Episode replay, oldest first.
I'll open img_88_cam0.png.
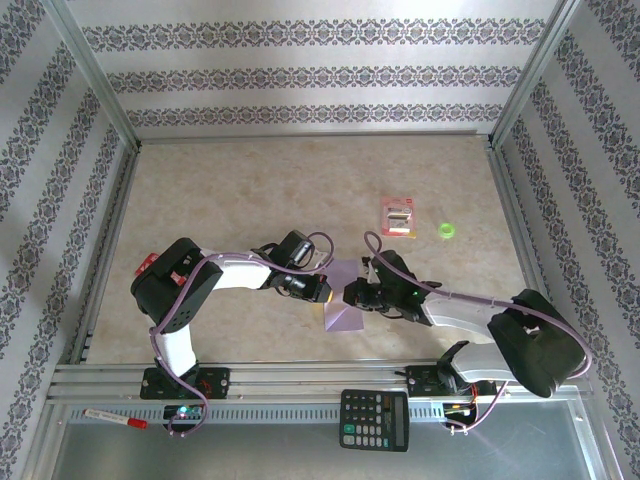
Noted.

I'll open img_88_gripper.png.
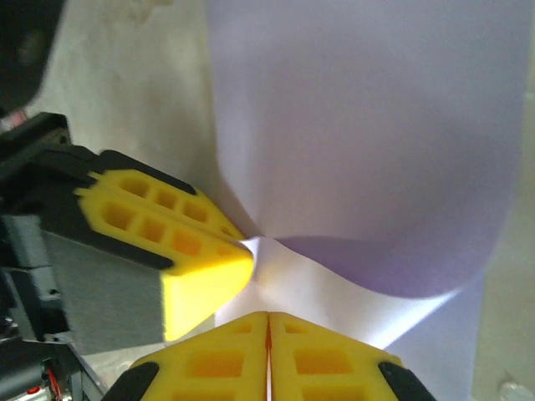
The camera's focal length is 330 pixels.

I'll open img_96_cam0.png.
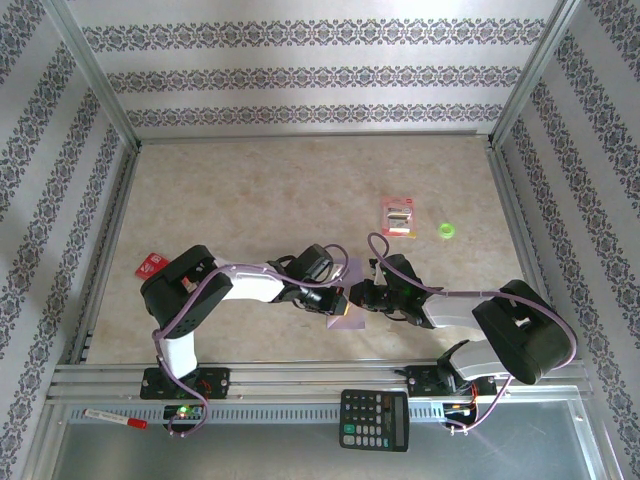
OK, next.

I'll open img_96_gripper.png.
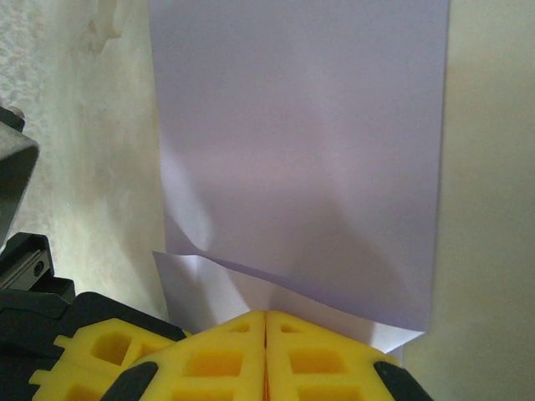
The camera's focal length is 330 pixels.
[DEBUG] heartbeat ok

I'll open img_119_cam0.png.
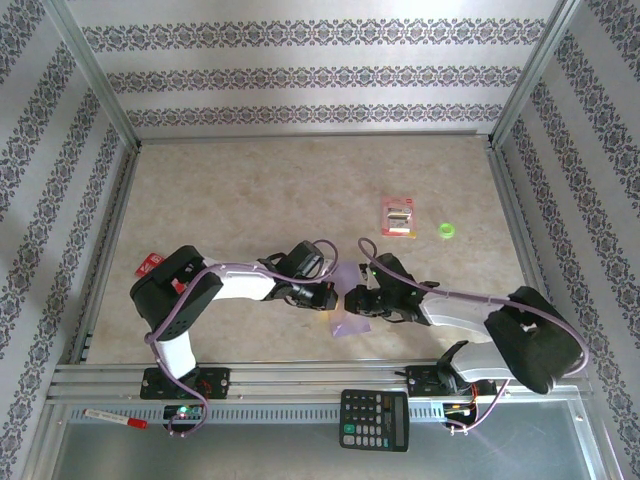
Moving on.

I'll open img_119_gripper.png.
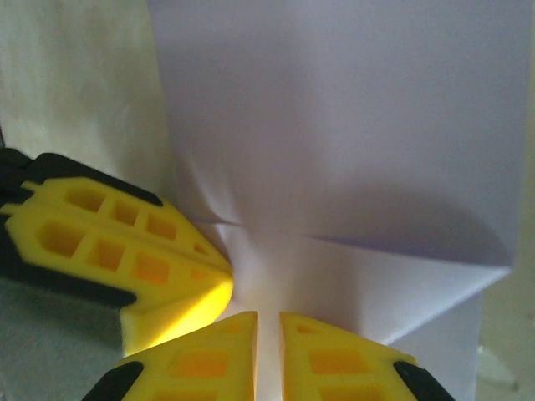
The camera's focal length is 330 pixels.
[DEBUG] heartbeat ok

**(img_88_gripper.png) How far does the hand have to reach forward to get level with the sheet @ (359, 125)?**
27 mm

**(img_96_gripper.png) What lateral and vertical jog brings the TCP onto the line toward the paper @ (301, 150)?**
8 mm to the right, then 48 mm up

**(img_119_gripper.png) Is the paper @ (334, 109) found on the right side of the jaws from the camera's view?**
Yes

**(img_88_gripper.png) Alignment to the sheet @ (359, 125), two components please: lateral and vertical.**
26 mm to the right, then 51 mm up

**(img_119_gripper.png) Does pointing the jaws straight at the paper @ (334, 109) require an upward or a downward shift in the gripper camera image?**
Up

